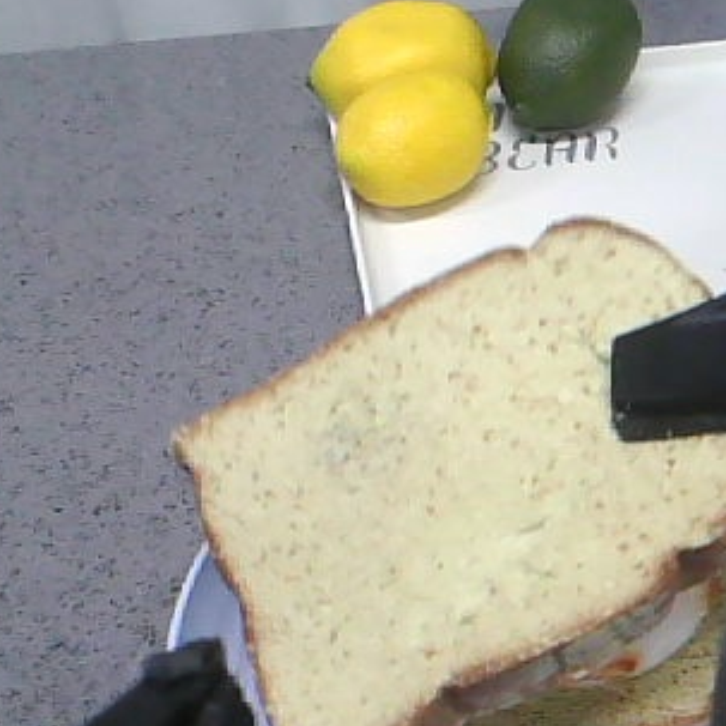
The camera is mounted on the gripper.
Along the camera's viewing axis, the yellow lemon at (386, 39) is 55.3 cm out.
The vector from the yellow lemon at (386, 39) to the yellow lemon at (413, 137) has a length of 6.8 cm.
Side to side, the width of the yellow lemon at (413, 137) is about 6.8 cm.
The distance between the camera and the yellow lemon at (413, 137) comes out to 51.7 cm.
